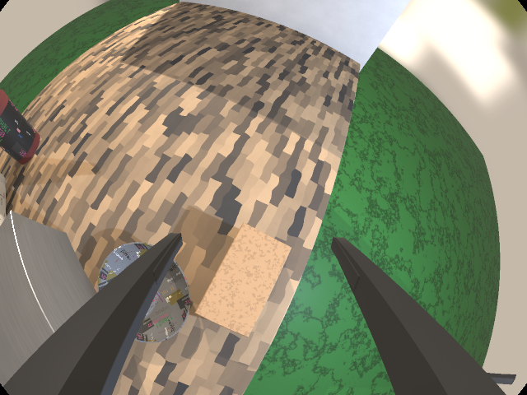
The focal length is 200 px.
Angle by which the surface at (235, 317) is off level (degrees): 0
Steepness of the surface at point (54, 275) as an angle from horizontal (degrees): 90
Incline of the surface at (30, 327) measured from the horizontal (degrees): 0
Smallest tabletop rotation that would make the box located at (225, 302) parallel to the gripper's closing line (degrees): 65
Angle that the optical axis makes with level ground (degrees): 66
